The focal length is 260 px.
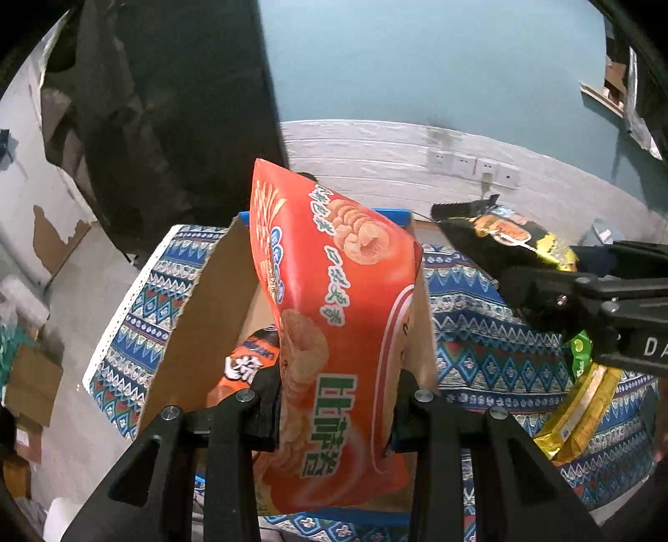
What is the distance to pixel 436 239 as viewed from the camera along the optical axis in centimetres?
91.0

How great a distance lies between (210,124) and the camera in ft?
1.541

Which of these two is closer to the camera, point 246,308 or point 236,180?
point 246,308

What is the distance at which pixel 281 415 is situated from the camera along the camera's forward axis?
0.067 metres

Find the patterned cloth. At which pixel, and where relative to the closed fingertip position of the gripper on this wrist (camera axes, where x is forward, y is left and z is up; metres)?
[480,346], offset (0.136, -0.180, -0.044)

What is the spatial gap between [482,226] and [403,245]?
0.168ft

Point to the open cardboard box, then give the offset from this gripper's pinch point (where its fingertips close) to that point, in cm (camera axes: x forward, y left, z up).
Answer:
(201, 317), offset (11.3, 13.9, -0.3)

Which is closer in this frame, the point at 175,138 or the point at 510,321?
the point at 510,321

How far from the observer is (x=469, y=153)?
0.668 metres

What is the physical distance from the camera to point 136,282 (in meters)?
0.392

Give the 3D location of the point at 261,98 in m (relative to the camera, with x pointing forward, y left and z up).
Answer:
(0.611, 0.214, 0.555)

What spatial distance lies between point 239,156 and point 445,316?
643mm

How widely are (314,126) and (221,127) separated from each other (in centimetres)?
34.7

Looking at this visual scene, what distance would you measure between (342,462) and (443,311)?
27.9 cm

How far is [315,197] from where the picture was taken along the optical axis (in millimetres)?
81

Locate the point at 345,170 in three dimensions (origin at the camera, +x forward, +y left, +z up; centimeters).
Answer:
(85.9, -4.6, 39.7)

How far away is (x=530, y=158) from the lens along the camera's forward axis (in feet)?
1.926

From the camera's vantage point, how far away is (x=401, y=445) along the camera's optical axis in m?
0.064

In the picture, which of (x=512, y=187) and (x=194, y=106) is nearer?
(x=194, y=106)
